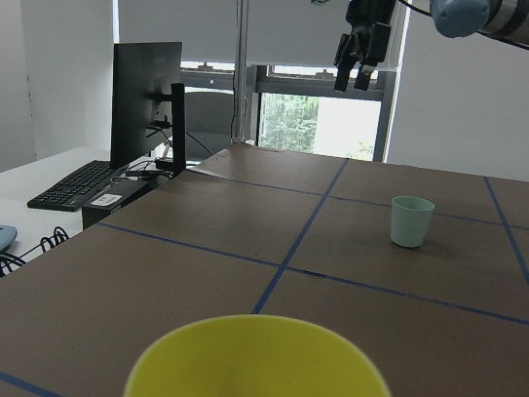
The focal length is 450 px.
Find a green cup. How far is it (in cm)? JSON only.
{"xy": [410, 217], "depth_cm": 85.7}
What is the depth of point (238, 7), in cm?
141.9
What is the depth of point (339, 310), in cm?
67.7
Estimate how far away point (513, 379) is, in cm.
55.3
